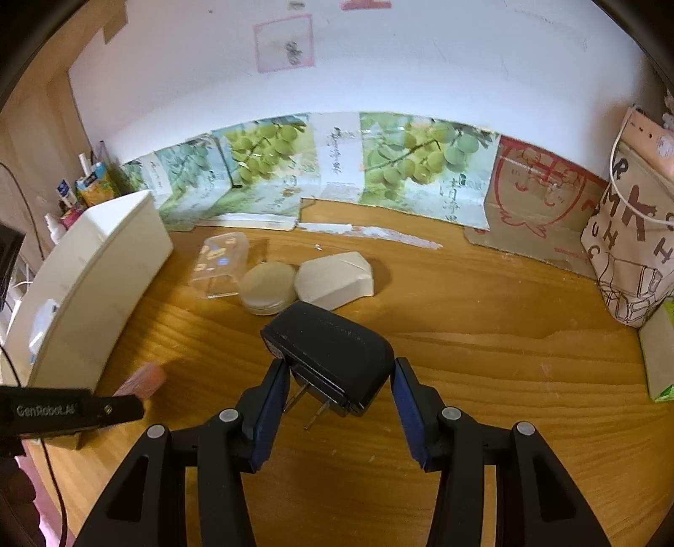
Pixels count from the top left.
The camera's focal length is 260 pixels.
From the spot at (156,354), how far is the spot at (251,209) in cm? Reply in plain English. Straight-line distance, the spot at (156,354) to the spot at (251,209): 21.1 centimetres.
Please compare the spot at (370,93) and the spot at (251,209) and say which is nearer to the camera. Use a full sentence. Comparing the spot at (370,93) and the spot at (251,209), the smaller distance from the camera belongs to the spot at (370,93).
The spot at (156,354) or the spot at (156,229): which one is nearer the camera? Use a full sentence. Between the spot at (156,354) and the spot at (156,229), the one that comes first in depth is the spot at (156,354).
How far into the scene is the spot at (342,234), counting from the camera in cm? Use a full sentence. Measured from the camera, the spot at (342,234) is 26.4 centimetres away.
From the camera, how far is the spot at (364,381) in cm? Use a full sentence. The spot at (364,381) is at a depth of 9.6 centimetres.
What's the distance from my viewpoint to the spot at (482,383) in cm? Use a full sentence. The spot at (482,383) is at a depth of 16.1 centimetres.
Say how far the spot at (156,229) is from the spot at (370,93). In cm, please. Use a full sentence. From the spot at (156,229) to the spot at (370,93) it is 28.4 centimetres.
